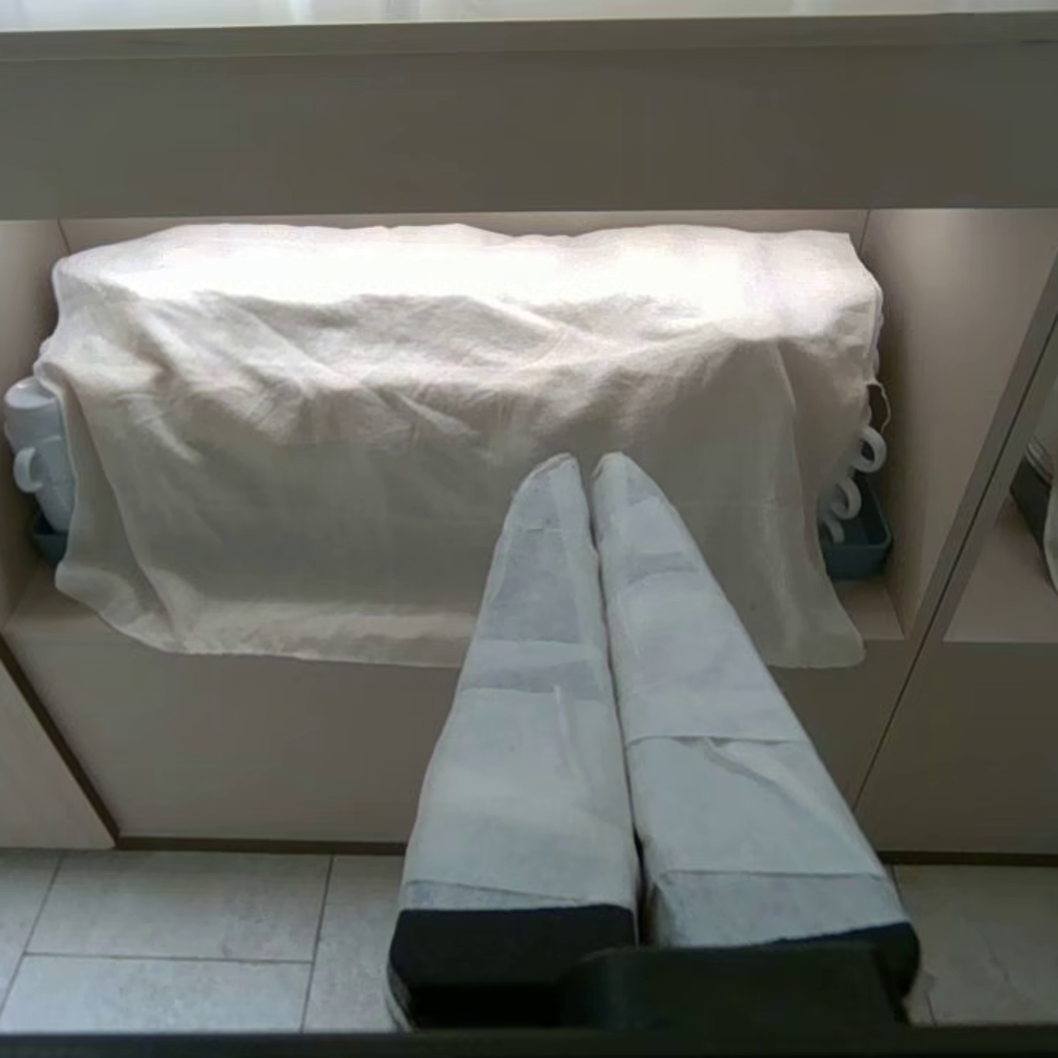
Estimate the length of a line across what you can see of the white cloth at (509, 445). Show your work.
Real span ≈ 68.0 cm
Edge pixels: (68, 444), (860, 447)
Apparent span = √((860 - 68)² + (447 - 444)²) = 792 px
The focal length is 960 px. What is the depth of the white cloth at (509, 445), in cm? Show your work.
Depth = focal length · real span / apparent span = 960 · 68.0 / 792 = 82.4 cm
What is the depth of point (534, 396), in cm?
80.5
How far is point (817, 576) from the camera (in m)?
0.826
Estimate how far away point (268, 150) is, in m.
0.545
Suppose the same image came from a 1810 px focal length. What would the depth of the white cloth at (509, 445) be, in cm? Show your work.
Depth = focal length · real span / apparent span = 1810 · 68.0 / 792 = 155.4 cm
